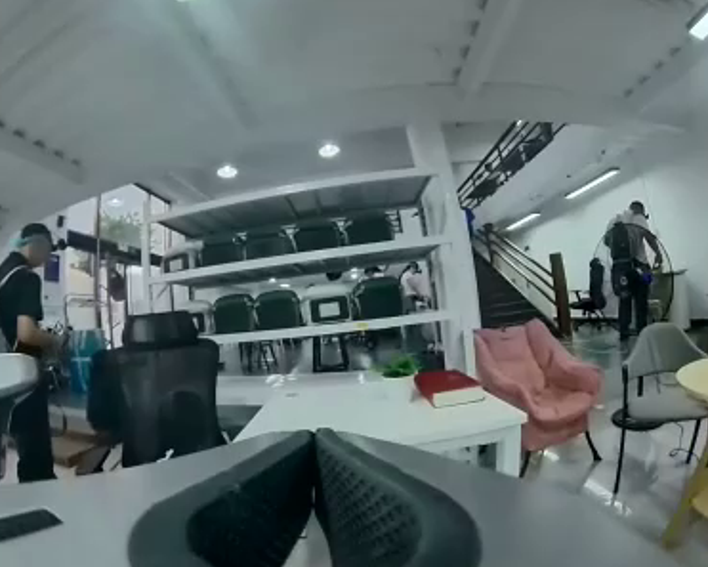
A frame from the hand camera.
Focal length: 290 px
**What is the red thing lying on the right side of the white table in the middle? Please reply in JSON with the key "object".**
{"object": "book"}

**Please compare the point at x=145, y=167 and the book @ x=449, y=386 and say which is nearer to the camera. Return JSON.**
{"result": "book @ x=449, y=386"}

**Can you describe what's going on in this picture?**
It's a wide-angle view of a bright indoor space with white shelves full of dark chairs, a white table, assorted seats, a staircase, and a few people standing around, with dark gripper fingers in the foreground.

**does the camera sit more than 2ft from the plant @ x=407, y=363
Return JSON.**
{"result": true}

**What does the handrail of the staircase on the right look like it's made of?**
The handrail and its posts look like they are made of wood.

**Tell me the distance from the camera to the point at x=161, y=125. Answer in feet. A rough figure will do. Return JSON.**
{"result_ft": 7}

